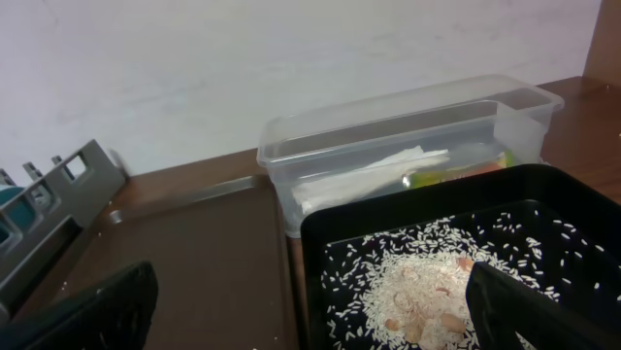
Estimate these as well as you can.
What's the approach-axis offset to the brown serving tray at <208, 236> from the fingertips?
26.4 centimetres

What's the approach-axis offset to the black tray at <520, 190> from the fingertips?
23.2 centimetres

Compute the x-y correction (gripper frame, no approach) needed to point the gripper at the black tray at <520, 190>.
Right by 23.0 centimetres, down by 8.6 centimetres

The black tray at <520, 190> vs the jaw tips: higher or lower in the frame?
Higher

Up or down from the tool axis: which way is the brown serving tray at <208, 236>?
Down

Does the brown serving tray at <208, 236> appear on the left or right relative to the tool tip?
Left

